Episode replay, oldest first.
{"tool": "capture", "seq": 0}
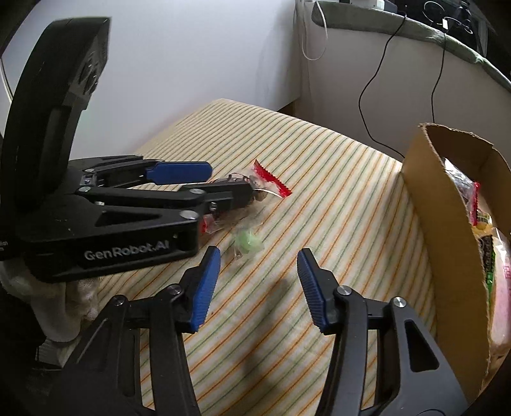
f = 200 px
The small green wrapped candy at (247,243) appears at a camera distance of 13 cm.
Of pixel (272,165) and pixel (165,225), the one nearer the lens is pixel (165,225).
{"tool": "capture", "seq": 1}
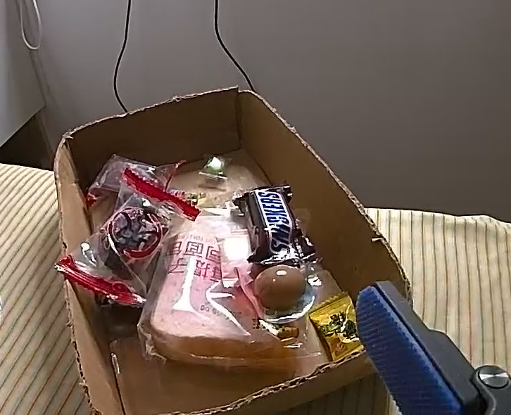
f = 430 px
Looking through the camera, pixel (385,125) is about 61 cm away.
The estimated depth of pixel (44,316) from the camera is 27 cm.
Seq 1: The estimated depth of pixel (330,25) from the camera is 53 cm.
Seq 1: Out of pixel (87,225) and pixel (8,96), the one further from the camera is pixel (8,96).
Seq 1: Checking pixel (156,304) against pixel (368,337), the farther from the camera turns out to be pixel (156,304).
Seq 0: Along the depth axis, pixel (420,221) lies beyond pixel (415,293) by 3 cm.
